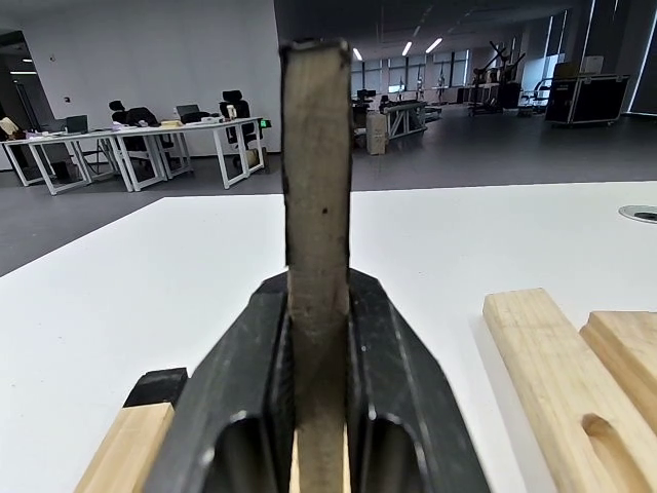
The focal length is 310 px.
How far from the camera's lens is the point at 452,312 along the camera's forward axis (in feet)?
0.78

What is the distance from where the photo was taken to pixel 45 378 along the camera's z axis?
0.22m

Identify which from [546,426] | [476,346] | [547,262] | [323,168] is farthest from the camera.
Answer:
[547,262]

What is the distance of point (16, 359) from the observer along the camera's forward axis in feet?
0.77

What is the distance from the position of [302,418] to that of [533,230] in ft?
1.20

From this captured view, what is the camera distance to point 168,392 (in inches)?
6.87

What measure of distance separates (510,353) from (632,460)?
0.203ft

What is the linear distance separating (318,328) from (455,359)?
16.3 centimetres

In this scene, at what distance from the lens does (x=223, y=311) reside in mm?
269

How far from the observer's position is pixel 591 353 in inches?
6.31

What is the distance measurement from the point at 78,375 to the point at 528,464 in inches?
10.85

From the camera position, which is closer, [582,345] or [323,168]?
[323,168]

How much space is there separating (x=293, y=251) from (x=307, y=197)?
0.01 meters

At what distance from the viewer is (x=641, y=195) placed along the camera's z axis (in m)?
0.40

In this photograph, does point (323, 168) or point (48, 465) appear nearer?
point (323, 168)

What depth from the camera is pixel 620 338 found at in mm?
157

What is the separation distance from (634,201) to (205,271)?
521mm

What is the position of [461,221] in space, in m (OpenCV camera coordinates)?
(0.165, -0.051, 0.383)

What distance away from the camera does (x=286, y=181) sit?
0.07 metres

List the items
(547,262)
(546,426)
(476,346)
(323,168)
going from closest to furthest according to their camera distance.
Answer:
(323,168), (546,426), (476,346), (547,262)

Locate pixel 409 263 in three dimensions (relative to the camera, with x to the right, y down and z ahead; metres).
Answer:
(0.081, 0.001, 0.307)

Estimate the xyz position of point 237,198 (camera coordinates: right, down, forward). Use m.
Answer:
(-0.161, -0.114, 0.554)
